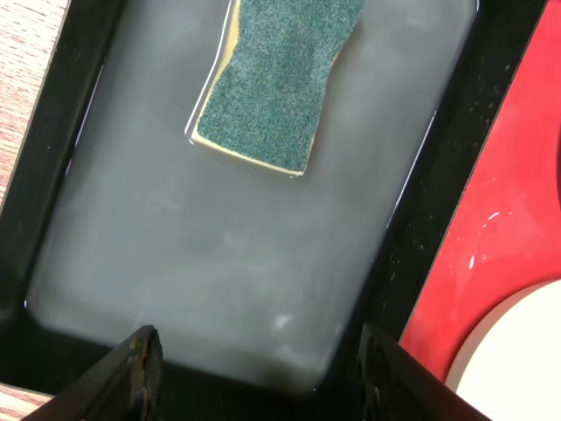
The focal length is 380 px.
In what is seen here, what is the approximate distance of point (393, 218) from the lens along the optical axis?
8.61 inches

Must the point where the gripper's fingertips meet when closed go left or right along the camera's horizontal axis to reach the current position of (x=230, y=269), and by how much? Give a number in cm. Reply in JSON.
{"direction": "left", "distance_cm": 2.1}

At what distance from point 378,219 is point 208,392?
0.434ft

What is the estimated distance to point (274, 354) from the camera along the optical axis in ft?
0.71

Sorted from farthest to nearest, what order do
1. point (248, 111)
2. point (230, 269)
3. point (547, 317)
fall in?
1. point (547, 317)
2. point (230, 269)
3. point (248, 111)

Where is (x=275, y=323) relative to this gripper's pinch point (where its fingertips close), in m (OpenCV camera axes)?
(0.003, 0.030, 0.119)

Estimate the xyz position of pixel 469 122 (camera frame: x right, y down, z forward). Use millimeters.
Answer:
(94, -44, 193)

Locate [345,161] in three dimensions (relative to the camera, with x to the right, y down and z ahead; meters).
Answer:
(0.035, -0.026, 0.209)

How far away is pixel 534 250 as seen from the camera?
245 mm

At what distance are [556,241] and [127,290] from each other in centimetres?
26.1

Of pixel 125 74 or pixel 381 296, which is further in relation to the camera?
pixel 381 296

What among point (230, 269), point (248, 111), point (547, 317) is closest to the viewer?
point (248, 111)

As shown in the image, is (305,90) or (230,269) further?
(230,269)

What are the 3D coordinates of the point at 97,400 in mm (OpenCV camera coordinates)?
(-30, 31, 60)

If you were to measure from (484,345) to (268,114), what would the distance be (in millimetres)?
196

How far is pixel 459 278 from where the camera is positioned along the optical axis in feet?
0.78

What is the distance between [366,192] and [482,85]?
7.7 cm

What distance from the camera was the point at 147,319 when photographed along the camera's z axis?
199 mm

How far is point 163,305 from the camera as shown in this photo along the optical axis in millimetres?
200

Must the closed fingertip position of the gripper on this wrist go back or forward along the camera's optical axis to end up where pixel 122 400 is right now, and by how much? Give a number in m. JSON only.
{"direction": "back", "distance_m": 0.025}

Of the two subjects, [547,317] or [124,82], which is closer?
[124,82]

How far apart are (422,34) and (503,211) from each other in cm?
11.5

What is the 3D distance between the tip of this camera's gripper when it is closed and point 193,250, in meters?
0.11

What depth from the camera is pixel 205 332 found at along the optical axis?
0.678 ft

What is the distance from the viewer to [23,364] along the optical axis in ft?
0.53

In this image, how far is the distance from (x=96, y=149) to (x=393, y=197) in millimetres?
160

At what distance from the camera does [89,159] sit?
0.594 feet
